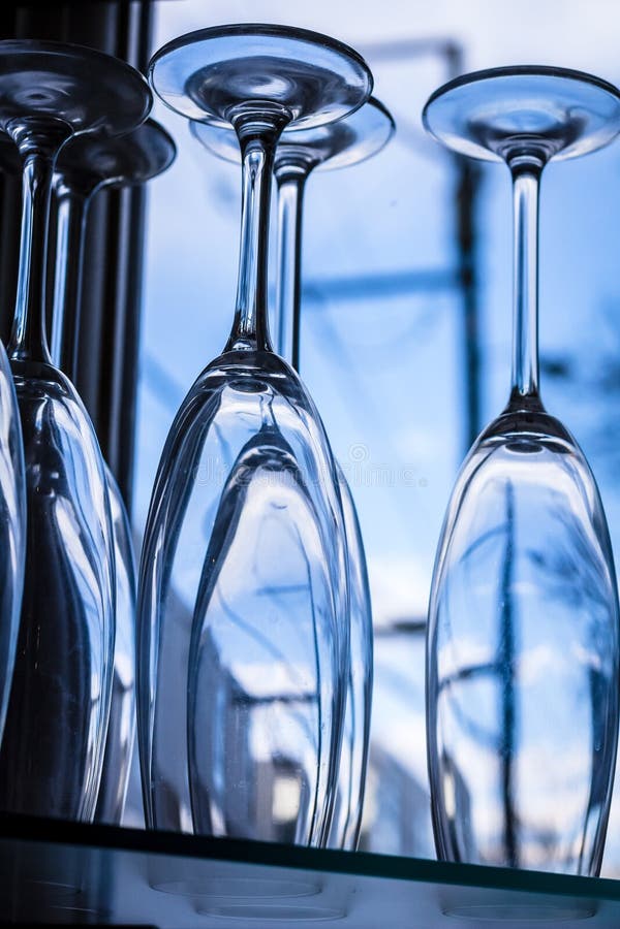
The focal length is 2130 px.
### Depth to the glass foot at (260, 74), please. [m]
I'd say 0.603 m.

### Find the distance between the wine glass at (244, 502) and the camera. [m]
It's about 0.578 m away.

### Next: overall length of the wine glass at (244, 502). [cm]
Best guess, 21.5 cm.

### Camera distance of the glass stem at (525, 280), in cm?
About 67.1 cm from the camera.

